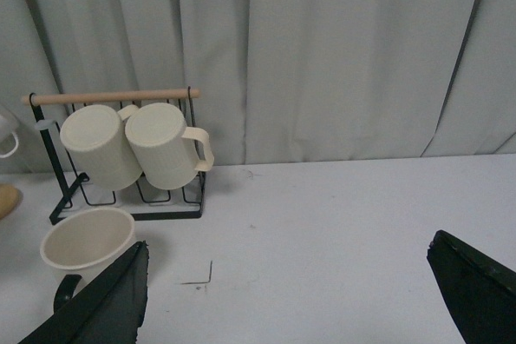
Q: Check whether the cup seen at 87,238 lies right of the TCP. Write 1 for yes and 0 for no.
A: 0
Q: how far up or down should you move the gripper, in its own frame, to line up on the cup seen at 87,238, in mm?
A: 207 down
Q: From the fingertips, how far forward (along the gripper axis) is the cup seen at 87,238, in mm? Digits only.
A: 231
